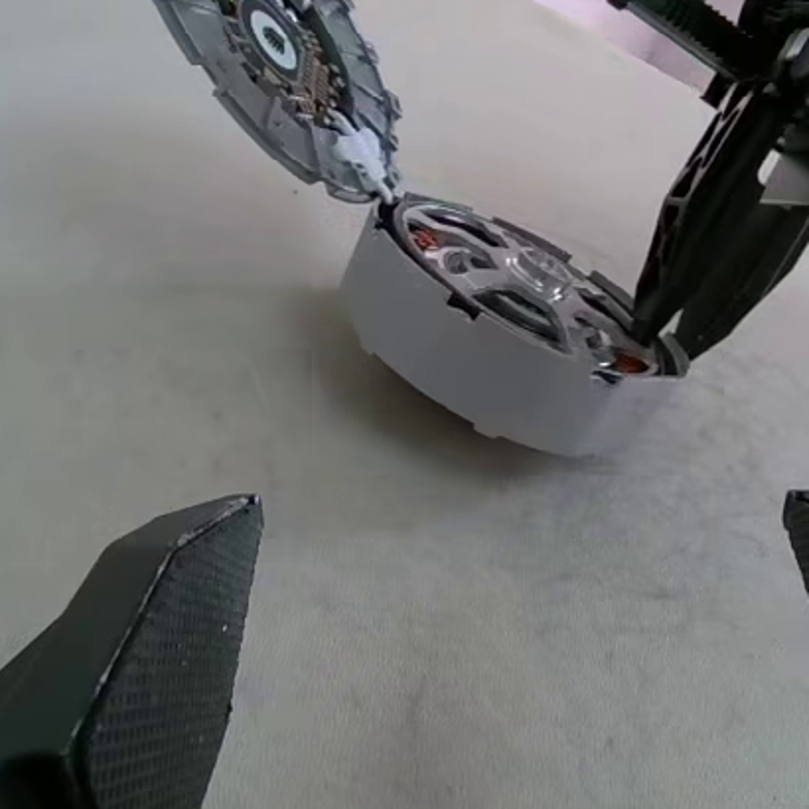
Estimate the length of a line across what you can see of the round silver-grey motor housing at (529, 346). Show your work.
Real size ≈ 8.7 cm
Edge pixels: (363, 232), (641, 424)
Size in pixels = sqrt((641 - 363)^2 + (424 - 232)^2) = 338 px
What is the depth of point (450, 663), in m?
0.156
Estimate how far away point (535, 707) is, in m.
0.156
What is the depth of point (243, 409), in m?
0.185
